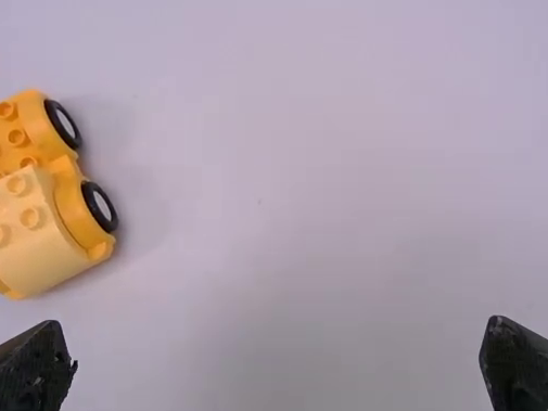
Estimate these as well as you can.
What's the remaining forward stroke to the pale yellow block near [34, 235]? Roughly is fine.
80 millimetres
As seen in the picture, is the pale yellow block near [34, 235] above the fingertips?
Yes
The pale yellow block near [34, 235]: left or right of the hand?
Left
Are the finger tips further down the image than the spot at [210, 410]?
No
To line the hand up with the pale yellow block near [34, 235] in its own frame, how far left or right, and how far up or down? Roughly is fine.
101 millimetres to the left and 23 millimetres down
